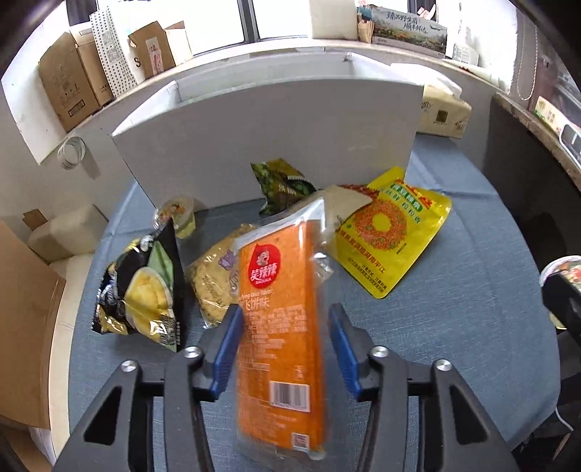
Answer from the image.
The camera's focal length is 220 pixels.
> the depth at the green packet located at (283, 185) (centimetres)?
18 cm.
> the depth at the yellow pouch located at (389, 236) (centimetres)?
18 cm.
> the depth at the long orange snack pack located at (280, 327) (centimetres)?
11 cm.
